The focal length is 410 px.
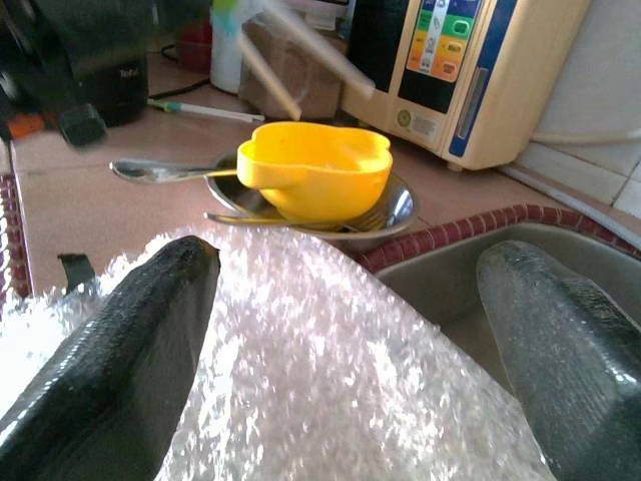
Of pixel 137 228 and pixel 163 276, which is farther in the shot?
pixel 137 228

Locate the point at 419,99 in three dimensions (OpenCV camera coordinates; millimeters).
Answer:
(113, -149, 449)

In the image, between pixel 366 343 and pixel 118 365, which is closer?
pixel 118 365

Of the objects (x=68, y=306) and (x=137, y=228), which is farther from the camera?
(x=137, y=228)

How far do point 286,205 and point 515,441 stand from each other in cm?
19.4

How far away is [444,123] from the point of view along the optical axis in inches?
17.00

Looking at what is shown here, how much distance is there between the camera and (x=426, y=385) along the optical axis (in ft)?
0.499

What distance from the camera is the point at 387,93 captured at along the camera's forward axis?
0.483 m

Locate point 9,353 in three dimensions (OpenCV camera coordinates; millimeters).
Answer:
(-129, 50, 167)

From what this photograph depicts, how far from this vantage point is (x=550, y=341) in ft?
0.235

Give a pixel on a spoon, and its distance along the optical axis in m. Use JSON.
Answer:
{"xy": [151, 171], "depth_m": 0.263}

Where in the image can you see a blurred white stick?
[321,52]

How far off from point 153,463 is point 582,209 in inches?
18.64

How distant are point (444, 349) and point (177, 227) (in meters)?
0.196

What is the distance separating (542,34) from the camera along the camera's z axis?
38.1 cm

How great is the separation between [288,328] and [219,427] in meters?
0.050

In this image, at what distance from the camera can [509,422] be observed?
0.139 meters

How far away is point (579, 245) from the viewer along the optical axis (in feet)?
1.339

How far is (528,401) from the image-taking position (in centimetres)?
7.8
